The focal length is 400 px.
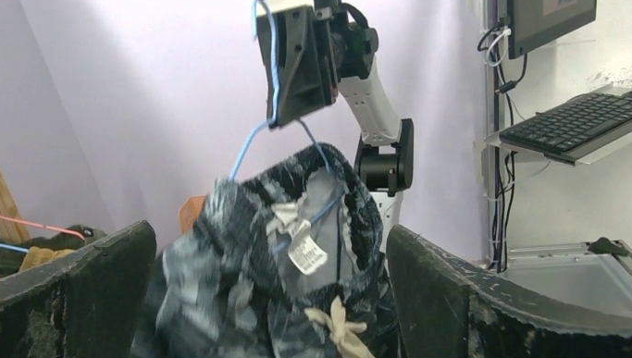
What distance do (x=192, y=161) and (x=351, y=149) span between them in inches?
15.78

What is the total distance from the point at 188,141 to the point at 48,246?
0.46 metres

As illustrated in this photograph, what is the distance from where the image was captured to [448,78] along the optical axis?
89.2cm

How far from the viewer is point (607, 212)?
1089 millimetres

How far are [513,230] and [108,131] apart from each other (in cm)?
110.2

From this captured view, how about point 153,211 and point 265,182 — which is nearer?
point 265,182

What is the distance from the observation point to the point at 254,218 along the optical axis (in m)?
0.27

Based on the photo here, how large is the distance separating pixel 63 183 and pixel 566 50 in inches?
48.73

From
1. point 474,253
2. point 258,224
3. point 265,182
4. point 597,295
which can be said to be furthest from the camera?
point 474,253

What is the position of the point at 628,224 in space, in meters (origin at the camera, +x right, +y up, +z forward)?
(0.815, -0.119, 1.097)

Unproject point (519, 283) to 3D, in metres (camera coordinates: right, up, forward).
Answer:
(0.451, -0.233, 0.917)

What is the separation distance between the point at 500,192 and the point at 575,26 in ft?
1.13

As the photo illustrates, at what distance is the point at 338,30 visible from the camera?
1.619 feet

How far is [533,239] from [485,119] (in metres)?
0.44

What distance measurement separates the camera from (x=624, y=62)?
93.4 cm

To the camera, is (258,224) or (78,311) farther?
(258,224)

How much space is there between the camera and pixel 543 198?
1.09m

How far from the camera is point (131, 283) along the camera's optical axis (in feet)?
0.40

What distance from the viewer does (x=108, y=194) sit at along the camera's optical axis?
1072 millimetres

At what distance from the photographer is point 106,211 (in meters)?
1.09

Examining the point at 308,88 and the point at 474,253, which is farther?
the point at 474,253

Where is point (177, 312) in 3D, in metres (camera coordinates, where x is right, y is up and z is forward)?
(-0.076, -0.073, 0.212)

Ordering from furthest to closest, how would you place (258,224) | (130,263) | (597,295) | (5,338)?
(597,295) → (258,224) → (130,263) → (5,338)
